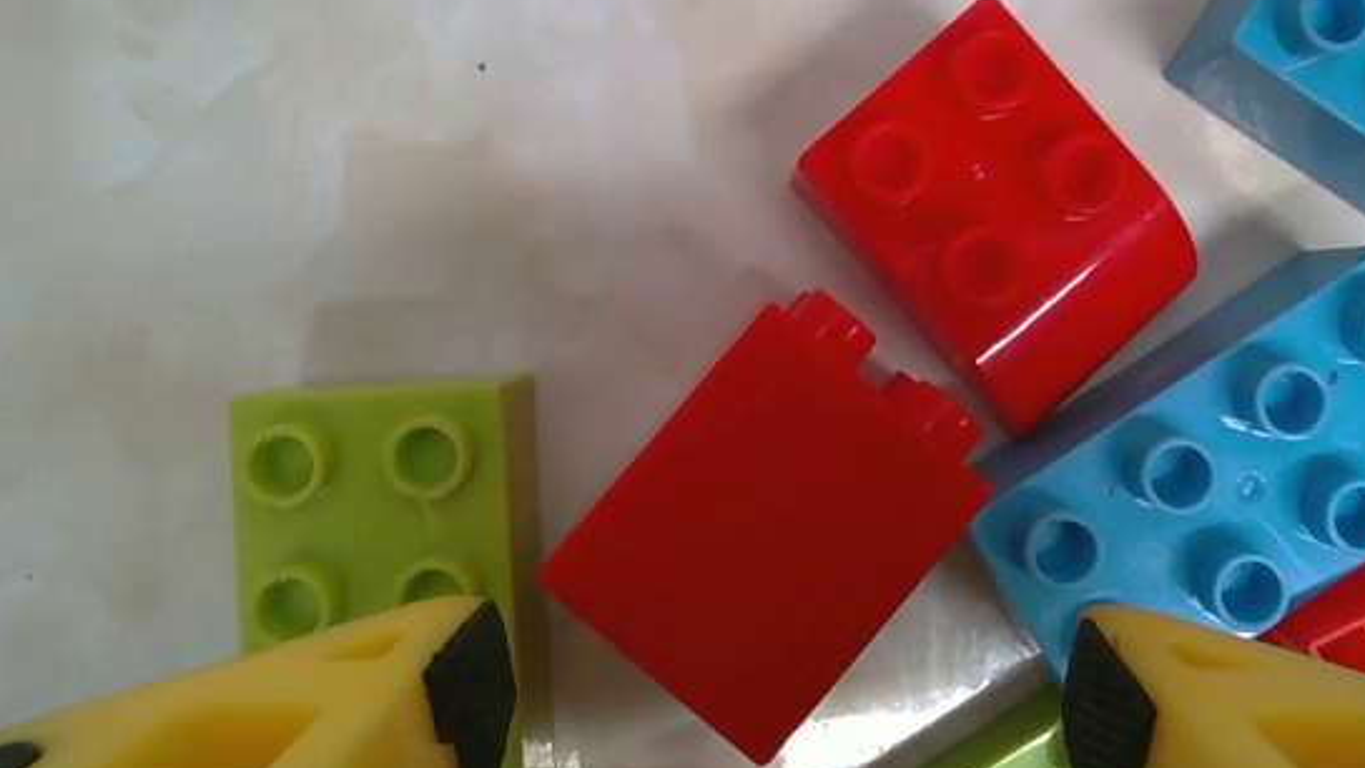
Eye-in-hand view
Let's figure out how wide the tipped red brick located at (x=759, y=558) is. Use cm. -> Maybe 4.2 cm.
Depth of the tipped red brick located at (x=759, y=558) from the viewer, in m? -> Roughly 0.103 m.
